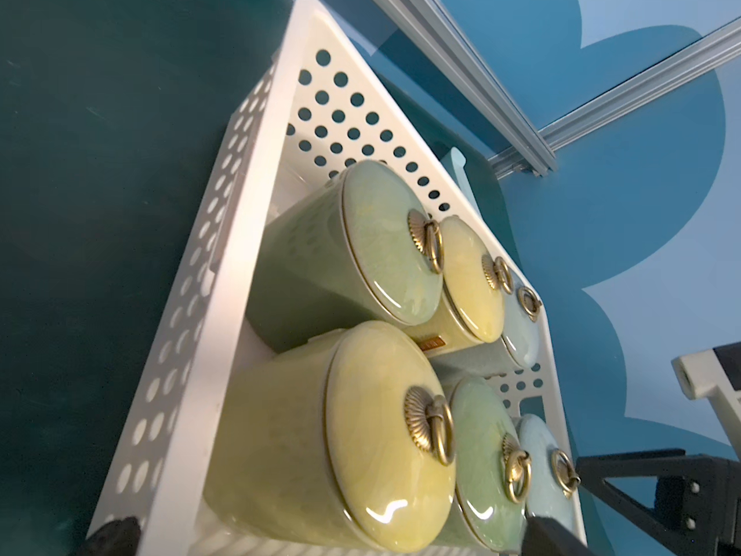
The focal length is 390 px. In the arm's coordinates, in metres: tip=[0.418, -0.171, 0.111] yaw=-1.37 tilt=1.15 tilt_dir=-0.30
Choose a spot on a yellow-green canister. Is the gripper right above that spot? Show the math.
Yellow-green canister: pixel (331, 459)
Where the gripper would land: (161, 520)
Offset right in the image ≈ 0.020 m
Offset up in the image ≈ 0.017 m
Image right, in the arm's axes = (cos(yaw), sin(yaw)) = (cos(-1.37), sin(-1.37)) = (0.199, -0.980)
Image up, in the arm's axes = (-sin(yaw), cos(yaw)) = (0.980, 0.199)
Move = offset right × image right + offset up × image up = 0.020 × (0.199, -0.980) + 0.017 × (0.980, 0.199) = (0.021, -0.016) m
Goal = tip + move = (0.418, -0.171) + (0.021, -0.016) = (0.439, -0.187) m
Distance to move = √(0.021² + (-0.016)²) = 0.026 m
Lined up (within 0.02 m)? 0.026 ≥ 0.02, so no
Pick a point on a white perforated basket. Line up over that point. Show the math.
White perforated basket: pixel (320, 119)
Where the gripper would land: (161, 520)
Offset right in the image ≈ 0.038 m
Offset up in the image ≈ 0.208 m
Image right, in the arm's axes = (cos(yaw), sin(yaw)) = (cos(-1.37), sin(-1.37)) = (0.199, -0.980)
Image up, in the arm's axes = (-sin(yaw), cos(yaw)) = (0.980, 0.199)
Move = offset right × image right + offset up × image up = 0.038 × (0.199, -0.980) + 0.208 × (0.980, 0.199) = (0.211, 0.004) m
Goal = tip + move = (0.418, -0.171) + (0.211, 0.004) = (0.629, -0.167) m
Distance to move = √(0.211² + 0.004²) = 0.211 m
Lined up before moving (within 0.02 m)? 0.211 ≥ 0.02, so no
